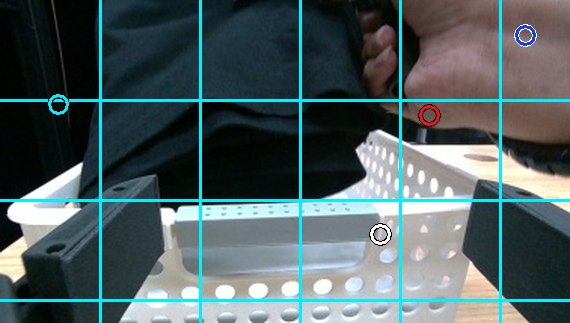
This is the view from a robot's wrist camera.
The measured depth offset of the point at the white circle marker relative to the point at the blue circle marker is 0.026 m.
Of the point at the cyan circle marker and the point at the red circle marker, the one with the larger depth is the point at the cyan circle marker.
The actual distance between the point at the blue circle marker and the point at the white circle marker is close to 0.091 m.
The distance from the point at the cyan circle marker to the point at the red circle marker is 1.388 m.
